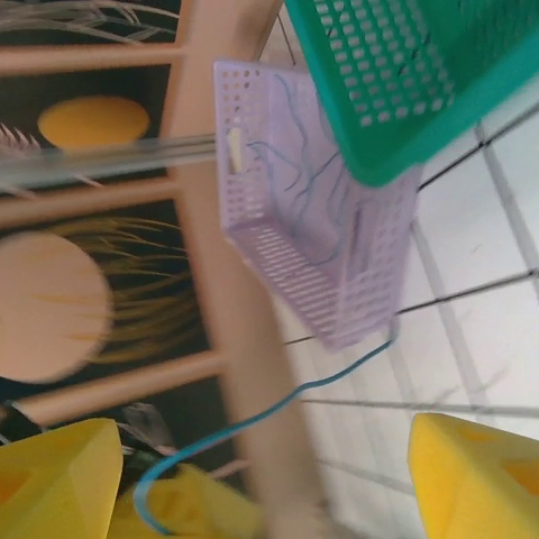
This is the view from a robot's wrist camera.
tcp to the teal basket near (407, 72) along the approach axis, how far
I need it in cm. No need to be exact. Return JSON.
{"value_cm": 28}
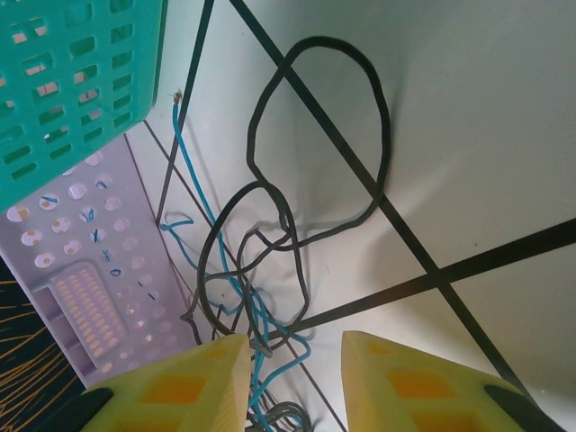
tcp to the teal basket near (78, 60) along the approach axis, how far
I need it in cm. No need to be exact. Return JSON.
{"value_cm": 5}
